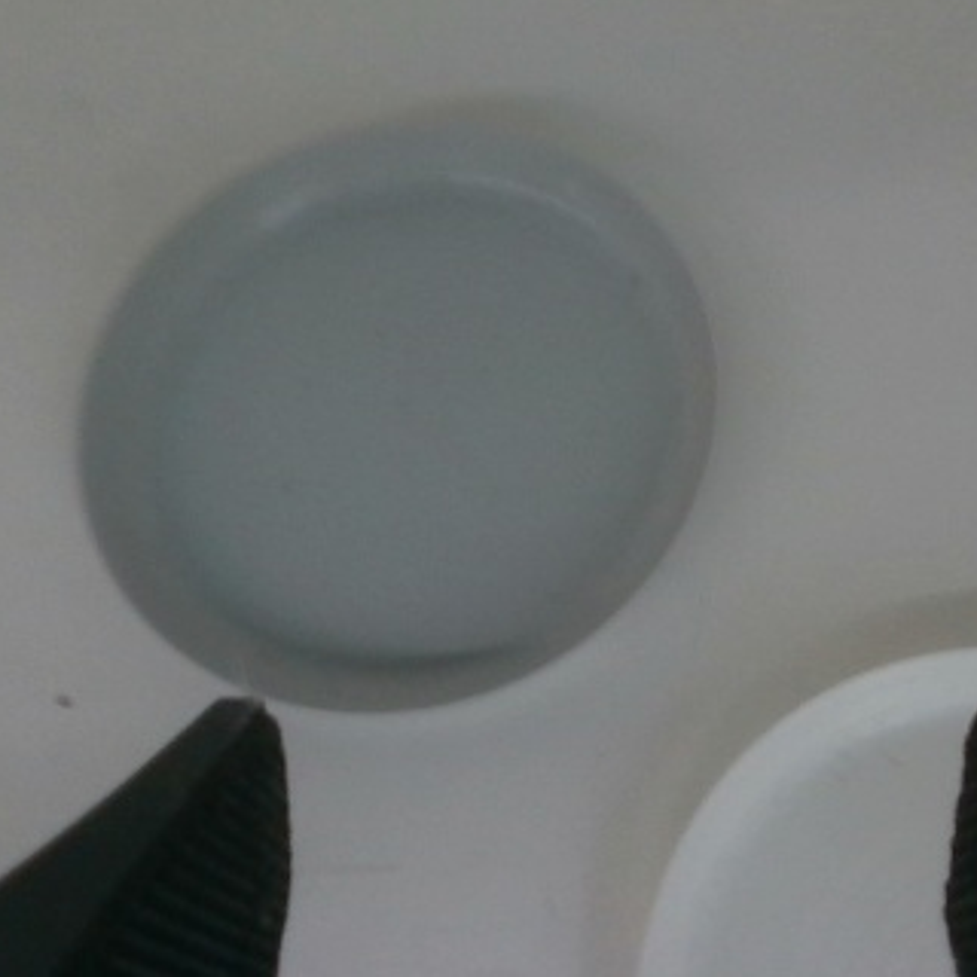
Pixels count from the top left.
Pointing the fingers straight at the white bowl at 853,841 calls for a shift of 7.3 centimetres right and 15.8 centimetres down.
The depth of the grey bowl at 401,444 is 41.5 centimetres.
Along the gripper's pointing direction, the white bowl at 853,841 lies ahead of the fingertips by 20.4 centimetres.
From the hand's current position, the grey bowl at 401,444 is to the left.
